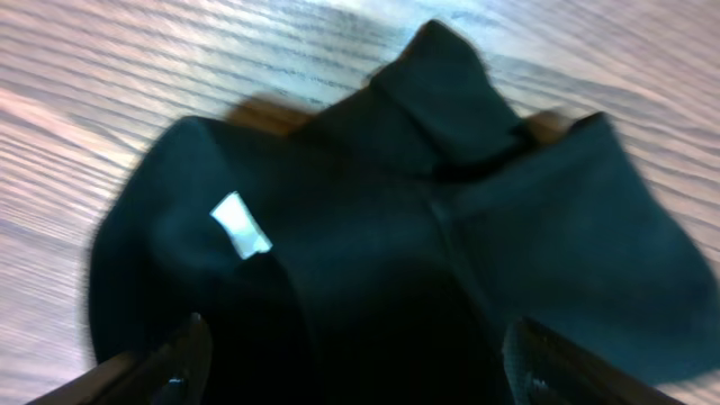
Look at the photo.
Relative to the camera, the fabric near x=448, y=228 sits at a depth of 140 mm.
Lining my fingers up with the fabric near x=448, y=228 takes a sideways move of 35 mm right.
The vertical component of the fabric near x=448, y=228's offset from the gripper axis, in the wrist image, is 3 mm up.
